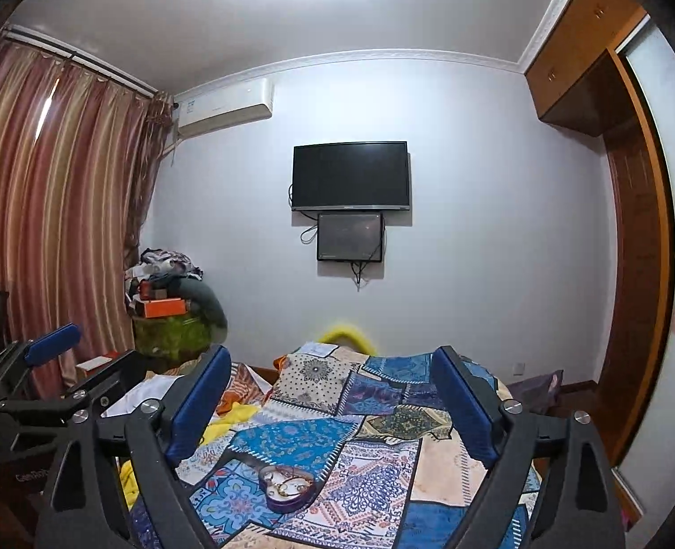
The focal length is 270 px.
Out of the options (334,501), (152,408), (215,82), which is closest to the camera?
(152,408)

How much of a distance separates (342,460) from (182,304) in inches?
58.45

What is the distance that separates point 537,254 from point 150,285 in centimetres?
259.0

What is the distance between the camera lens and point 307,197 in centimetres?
168.2

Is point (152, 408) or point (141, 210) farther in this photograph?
point (141, 210)

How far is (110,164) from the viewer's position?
1.40 meters

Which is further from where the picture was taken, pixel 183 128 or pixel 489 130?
pixel 183 128

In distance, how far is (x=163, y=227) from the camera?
199.4 centimetres

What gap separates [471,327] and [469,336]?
6.0 centimetres

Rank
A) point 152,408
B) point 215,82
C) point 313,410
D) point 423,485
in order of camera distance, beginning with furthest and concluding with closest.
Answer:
point 215,82, point 313,410, point 423,485, point 152,408

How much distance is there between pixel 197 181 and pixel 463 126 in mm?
2028

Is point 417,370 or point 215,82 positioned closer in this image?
point 417,370

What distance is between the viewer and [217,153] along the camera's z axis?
1877 mm

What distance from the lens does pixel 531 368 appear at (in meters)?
1.52

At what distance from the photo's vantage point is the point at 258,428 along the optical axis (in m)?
0.54

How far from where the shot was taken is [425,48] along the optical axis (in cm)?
149.1

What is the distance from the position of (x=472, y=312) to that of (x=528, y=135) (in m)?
1.35

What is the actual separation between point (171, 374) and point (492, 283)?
6.255 ft

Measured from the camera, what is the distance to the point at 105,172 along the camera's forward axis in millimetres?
1356

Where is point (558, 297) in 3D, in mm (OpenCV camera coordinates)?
(1548, 158, 1458)

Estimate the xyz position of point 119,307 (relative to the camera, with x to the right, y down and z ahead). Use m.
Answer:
(-1.527, 0.228, 1.473)

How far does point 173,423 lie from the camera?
70 mm

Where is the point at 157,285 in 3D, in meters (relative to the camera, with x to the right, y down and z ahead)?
(-1.167, 0.072, 1.517)
